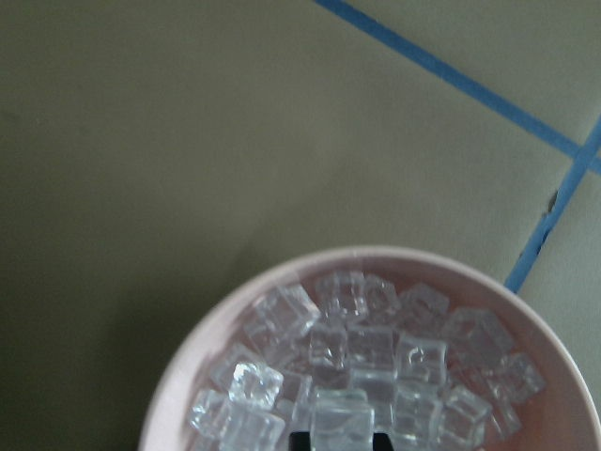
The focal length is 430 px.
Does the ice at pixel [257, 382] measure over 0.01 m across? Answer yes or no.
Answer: yes
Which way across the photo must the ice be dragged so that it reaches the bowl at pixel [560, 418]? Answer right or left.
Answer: right
